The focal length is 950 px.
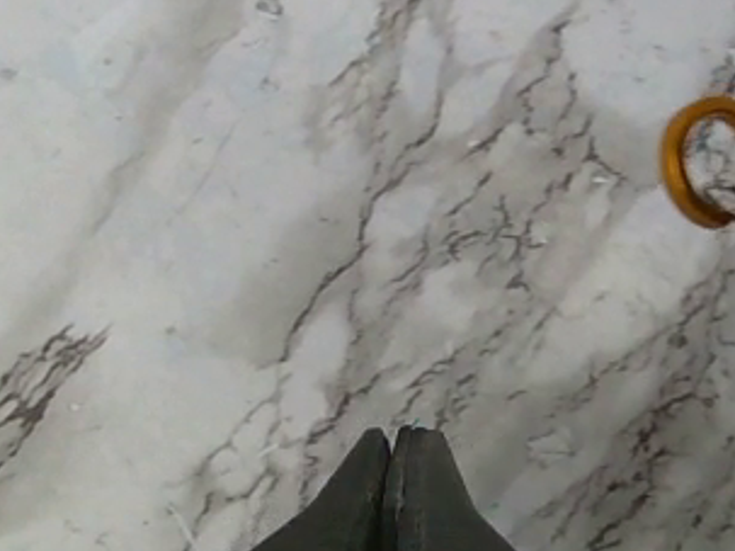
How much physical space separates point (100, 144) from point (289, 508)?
111 millimetres

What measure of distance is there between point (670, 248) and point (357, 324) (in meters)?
0.084

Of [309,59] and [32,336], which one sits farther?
[309,59]

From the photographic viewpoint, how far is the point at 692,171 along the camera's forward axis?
9.90 inches

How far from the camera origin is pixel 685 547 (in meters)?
0.219

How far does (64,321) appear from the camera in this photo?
0.817 feet

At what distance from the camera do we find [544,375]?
23.6 centimetres

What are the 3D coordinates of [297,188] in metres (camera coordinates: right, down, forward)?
(-0.018, -0.023, 0.257)

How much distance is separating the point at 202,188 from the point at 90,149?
0.033 metres

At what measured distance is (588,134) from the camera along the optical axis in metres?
0.256

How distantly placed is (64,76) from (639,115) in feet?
0.520

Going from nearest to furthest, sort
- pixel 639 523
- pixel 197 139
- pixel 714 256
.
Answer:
pixel 639 523
pixel 714 256
pixel 197 139

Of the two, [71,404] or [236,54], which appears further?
[236,54]

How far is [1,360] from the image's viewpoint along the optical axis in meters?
0.247

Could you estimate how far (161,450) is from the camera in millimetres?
236

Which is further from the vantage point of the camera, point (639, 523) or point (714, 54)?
point (714, 54)

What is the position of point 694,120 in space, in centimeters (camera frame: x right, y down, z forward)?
(5.5, -2.6, 15.7)

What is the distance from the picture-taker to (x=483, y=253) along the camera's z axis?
24.7 cm

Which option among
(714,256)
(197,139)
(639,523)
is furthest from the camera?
(197,139)

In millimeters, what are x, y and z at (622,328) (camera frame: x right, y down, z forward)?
(65, 14, 238)

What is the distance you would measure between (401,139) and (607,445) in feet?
0.320

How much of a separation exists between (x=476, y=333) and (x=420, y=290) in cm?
1.8

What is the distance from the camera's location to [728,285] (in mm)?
240
